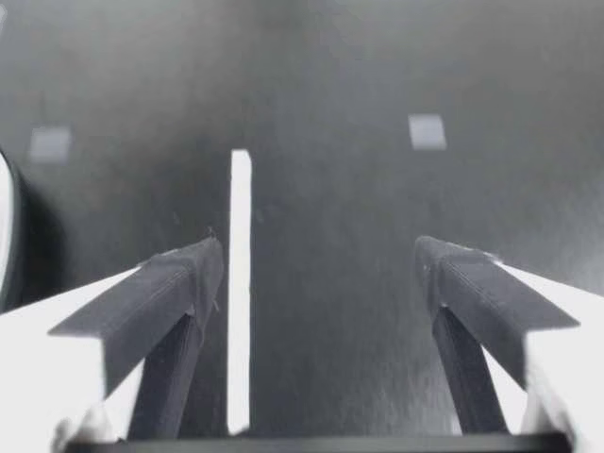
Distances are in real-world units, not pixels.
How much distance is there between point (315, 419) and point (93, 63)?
9.66 inches

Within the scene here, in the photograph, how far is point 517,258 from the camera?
30.6 centimetres

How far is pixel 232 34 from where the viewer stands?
369 millimetres

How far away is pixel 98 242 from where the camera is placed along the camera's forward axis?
313 millimetres

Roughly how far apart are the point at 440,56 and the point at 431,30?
0.066 feet

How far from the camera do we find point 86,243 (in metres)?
0.313

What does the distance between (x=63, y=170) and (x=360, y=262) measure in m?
0.171

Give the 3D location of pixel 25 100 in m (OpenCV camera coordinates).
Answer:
(-0.172, -0.072, 0.351)

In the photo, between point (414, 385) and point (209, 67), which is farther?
point (209, 67)

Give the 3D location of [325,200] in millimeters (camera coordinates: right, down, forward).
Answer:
(2, -12, 322)

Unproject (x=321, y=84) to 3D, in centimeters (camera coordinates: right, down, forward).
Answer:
(0.0, -8.1, 35.3)

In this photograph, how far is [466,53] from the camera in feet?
1.183

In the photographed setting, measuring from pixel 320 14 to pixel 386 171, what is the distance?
11.8 cm

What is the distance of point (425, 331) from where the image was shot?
11.46 inches

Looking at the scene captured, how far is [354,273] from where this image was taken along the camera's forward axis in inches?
11.98

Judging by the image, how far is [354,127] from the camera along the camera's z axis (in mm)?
340

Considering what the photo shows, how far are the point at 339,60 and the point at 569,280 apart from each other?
0.179 m

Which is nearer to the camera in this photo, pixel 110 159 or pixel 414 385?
pixel 414 385

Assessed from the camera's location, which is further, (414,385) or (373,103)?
(373,103)

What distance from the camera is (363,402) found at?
27.8 cm

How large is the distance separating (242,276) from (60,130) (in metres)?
0.140
